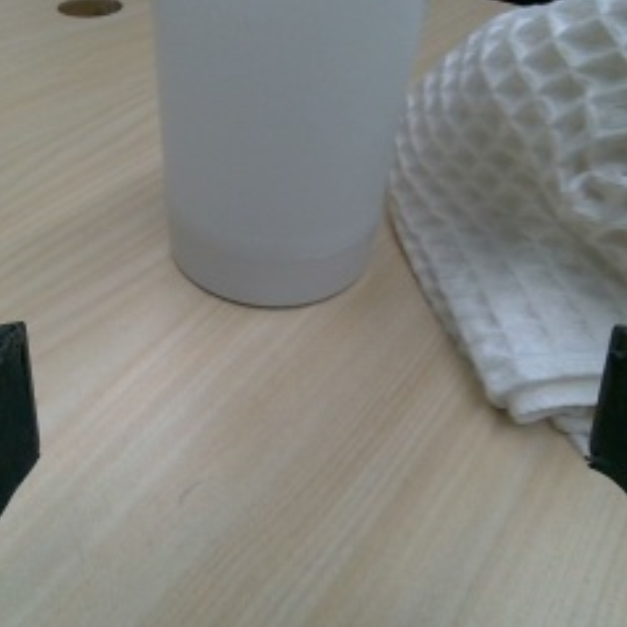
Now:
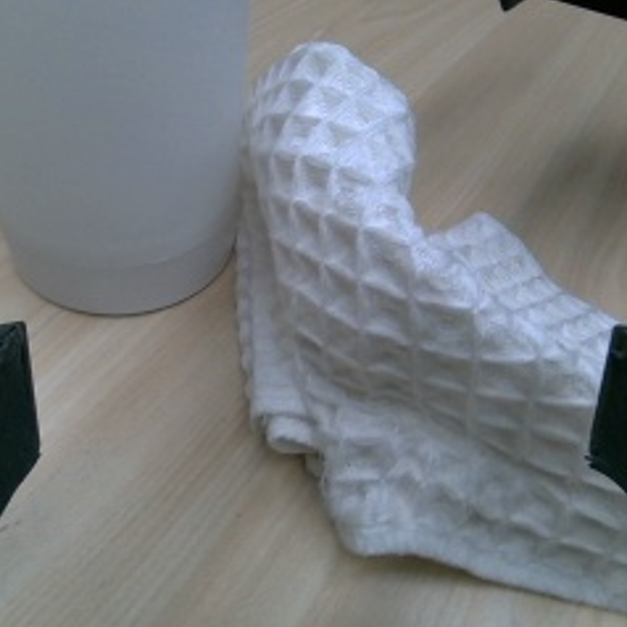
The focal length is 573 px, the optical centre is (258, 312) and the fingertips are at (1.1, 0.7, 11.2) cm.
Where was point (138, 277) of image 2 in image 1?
[300, 271]
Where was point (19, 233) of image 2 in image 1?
[188, 224]
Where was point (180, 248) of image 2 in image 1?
[339, 246]
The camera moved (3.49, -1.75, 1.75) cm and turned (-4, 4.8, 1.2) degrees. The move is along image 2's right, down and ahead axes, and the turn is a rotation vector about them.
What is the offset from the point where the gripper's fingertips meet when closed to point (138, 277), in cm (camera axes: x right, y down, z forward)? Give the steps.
In image 1: (300, 271)
Lens distortion: small
With the camera's turn undone = (300, 271) rotated by (4, -4.8, -1.2) degrees = (251, 230)
Disparity in x = 251 - 138 = 113 px
Pixels from centre = 251 - 258 = -7 px
Depth = (focal length * move right - pixels from centre * move ahead) / disparity = (573 * 3.49 - (-7) * 1.75) / 113 = (1999.77 - (-12.25)) / 113 = 2012.02 / 113 = 17.8 cm
Right of the camera = (x - centre x) * depth / focal length = (138 - 258) * 17.8 / 573 = -3.7 cm
Down from the camera = (y - centre y) * depth / focal length = (277 - 312) * 17.8 / 573 = -1.1 cm
Offset = (right, down, depth) - fingertips = (-3.7, -1.1, 17.8) - (1.1, 0.7, 11.2) = (-4.8, -1.8, 6.6) cm
Between the fingers? no
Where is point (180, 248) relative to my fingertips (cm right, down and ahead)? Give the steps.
In image 1: (339, 246)
Lens distortion: small
With the camera's turn undone = (339, 246) rotated by (4, -4.8, -1.2) degrees = (289, 205)
Disparity in x = 289 - 180 = 109 px
Pixels from centre = 289 - 258 = 31 px
Depth = (focal length * move right - pixels from centre * move ahead) / disparity = (573 * 3.49 - 31 * 1.75) / 109 = (1999.77 - 54.25) / 109 = 1945.52 / 109 = 17.8 cm
Right of the camera = (x - centre x) * depth / focal length = (180 - 258) * 17.8 / 573 = -2.4 cm
Down from the camera = (y - centre y) * depth / focal length = (248 - 312) * 17.8 / 573 = -2.0 cm
Offset = (right, down, depth) - fingertips = (-2.4, -2.0, 17.8) - (1.1, 0.7, 11.2) = (-3.5, -2.7, 6.6) cm
Between the fingers? no
